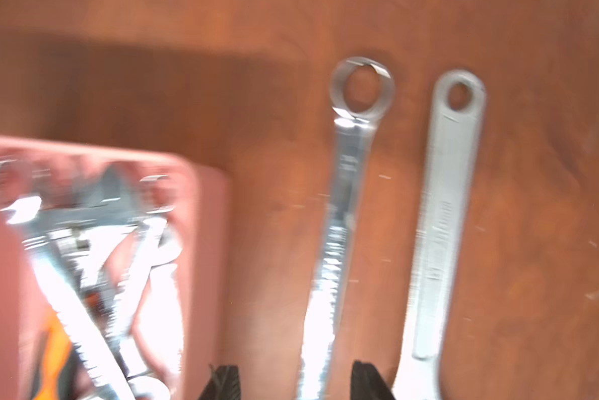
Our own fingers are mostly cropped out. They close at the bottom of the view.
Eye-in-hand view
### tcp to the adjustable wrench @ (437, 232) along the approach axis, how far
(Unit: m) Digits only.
0.106

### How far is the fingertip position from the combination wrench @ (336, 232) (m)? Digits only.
0.117

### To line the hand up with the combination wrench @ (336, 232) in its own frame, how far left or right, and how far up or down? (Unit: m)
right 0.018; down 0.023

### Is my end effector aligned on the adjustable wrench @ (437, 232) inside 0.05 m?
No

